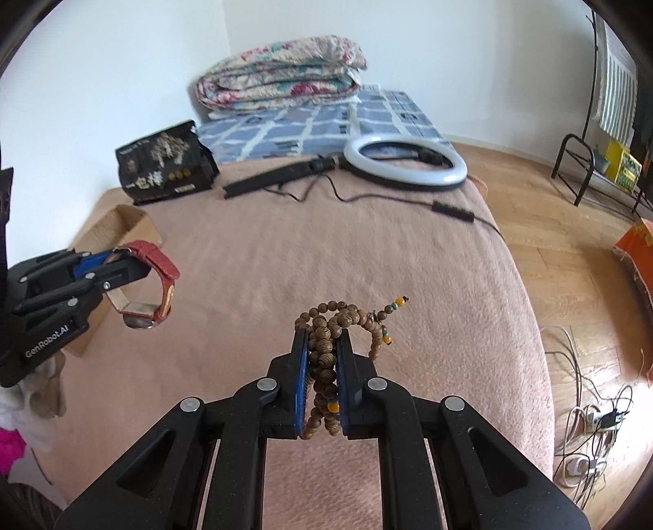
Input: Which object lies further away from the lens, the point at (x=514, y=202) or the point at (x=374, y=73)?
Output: the point at (x=374, y=73)
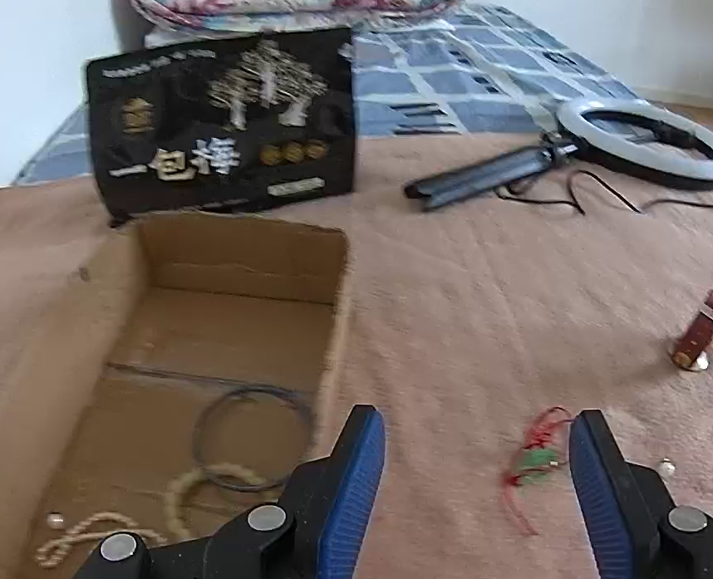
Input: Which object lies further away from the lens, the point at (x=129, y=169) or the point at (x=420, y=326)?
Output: the point at (x=129, y=169)
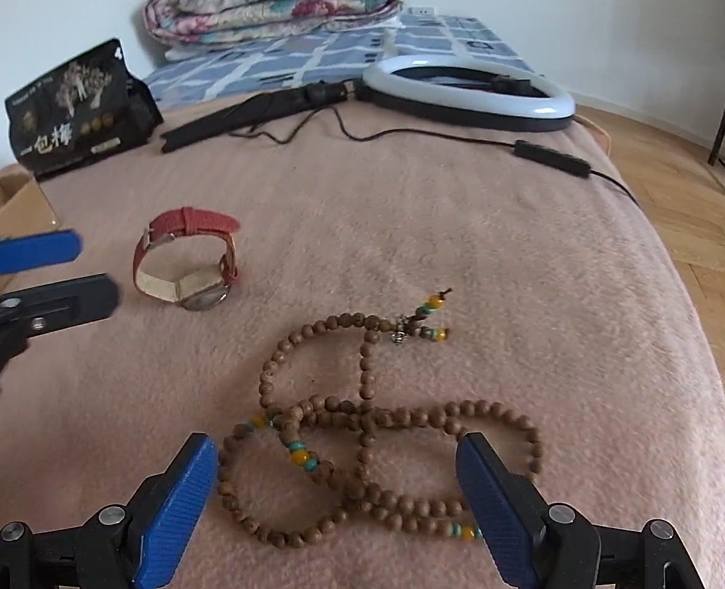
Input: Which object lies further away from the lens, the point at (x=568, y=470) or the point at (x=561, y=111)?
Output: the point at (x=561, y=111)
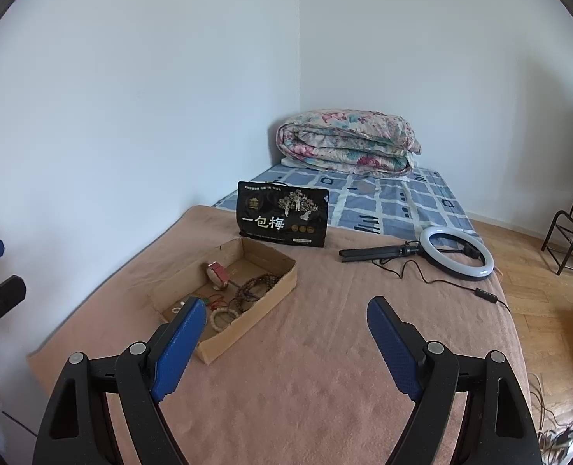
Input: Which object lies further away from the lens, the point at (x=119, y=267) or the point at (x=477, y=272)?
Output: the point at (x=119, y=267)
